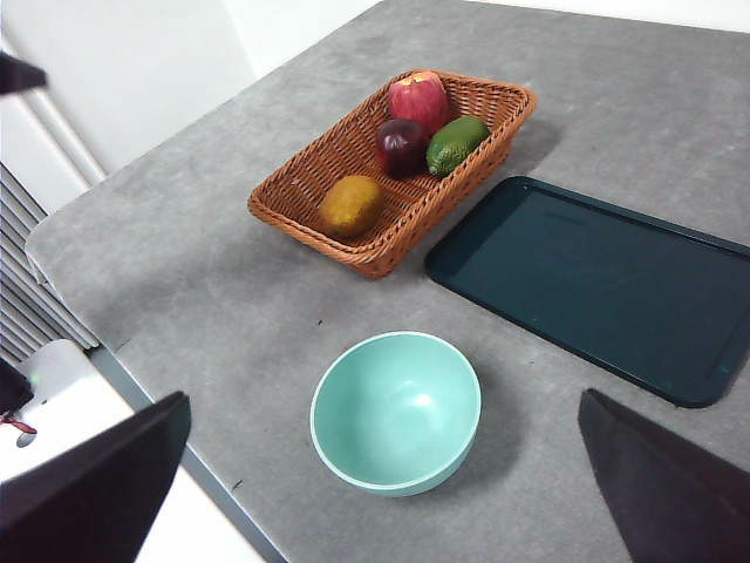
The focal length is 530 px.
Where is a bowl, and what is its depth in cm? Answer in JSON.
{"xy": [396, 405], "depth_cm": 41.6}
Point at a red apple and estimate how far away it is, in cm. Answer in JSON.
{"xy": [417, 99], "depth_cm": 58.8}
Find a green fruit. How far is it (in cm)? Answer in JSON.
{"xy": [462, 135], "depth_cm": 54.1}
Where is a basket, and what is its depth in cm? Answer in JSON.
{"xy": [285, 199], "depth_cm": 58.6}
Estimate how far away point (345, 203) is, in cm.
51.8
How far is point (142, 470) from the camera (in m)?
0.102
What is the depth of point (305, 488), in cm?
39.6
